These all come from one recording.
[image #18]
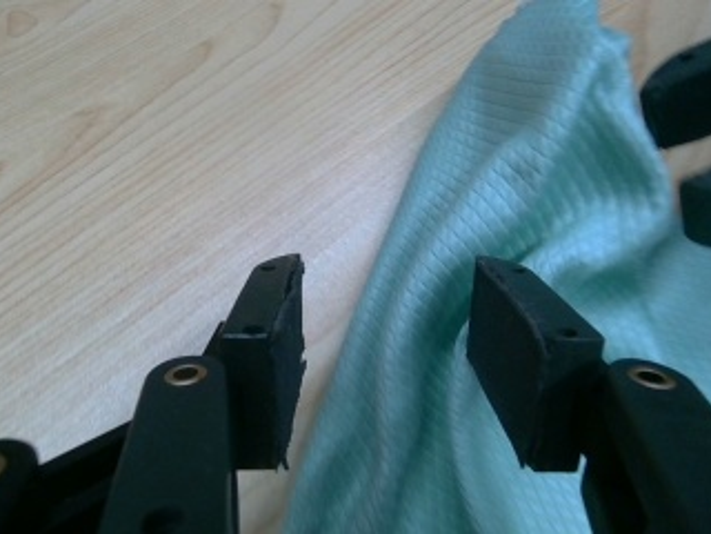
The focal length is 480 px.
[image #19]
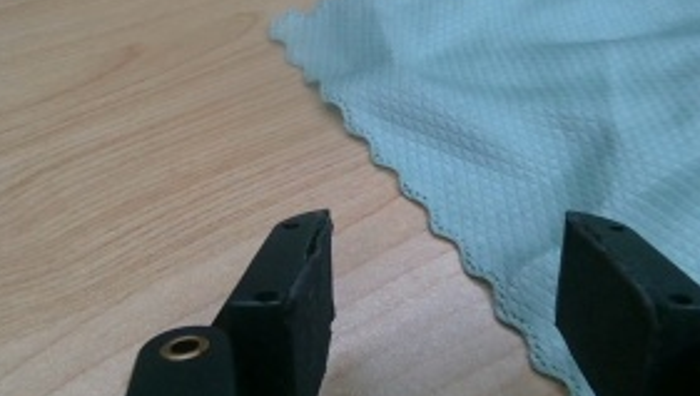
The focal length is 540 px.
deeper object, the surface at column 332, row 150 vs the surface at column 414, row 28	The surface at column 414, row 28.
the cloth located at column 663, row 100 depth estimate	6.4in.
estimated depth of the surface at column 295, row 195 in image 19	5.8in.
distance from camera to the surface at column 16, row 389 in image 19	4.7in.
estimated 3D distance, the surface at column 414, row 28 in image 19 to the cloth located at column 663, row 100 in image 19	3.4in.
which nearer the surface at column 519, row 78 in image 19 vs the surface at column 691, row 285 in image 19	The surface at column 691, row 285 in image 19.
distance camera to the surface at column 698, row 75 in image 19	6.7in.
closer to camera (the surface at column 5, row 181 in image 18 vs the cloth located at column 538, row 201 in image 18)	The cloth located at column 538, row 201 in image 18.
